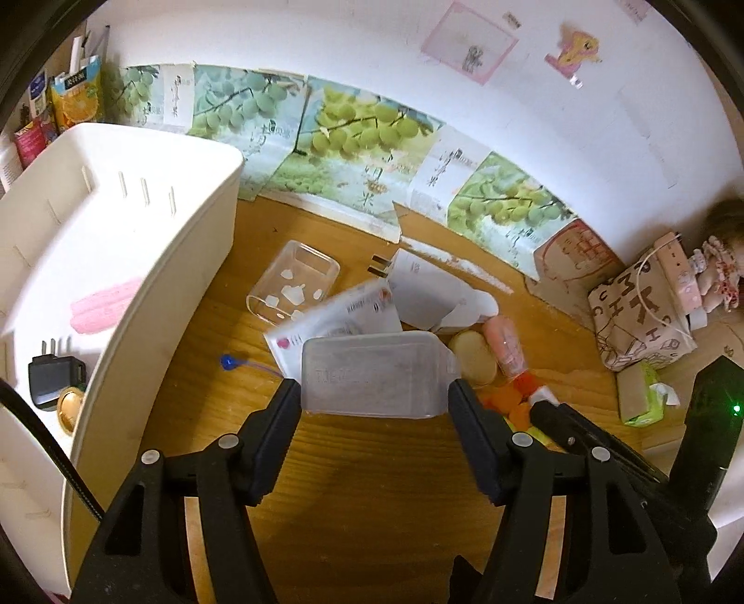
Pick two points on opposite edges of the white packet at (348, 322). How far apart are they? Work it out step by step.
Actual size: about 8.3 cm
Edges: (274, 359), (393, 300)
Apparent size = sqrt((393 - 274)^2 + (359 - 300)^2) = 133 px
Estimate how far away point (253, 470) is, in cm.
6.6
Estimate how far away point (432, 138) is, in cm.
27.1
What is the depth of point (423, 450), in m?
0.199
